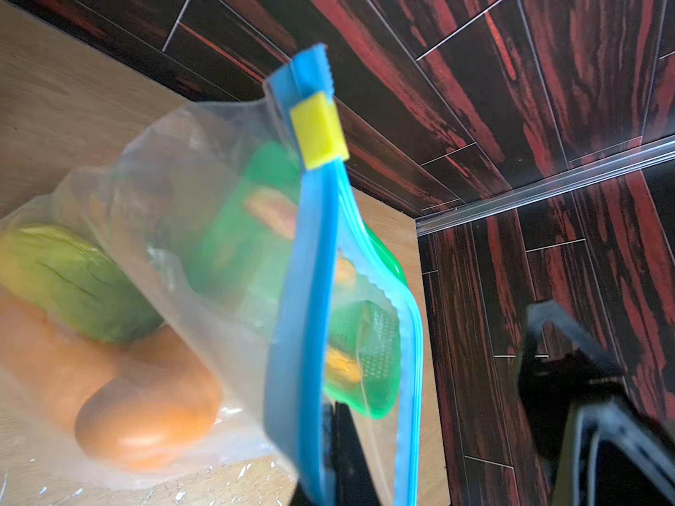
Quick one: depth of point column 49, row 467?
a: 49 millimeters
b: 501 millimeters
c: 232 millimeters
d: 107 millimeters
c: 232 millimeters

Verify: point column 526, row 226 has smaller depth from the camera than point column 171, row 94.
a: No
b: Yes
a: No

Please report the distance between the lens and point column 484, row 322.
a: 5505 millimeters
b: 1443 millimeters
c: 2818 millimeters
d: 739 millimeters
d: 739 millimeters

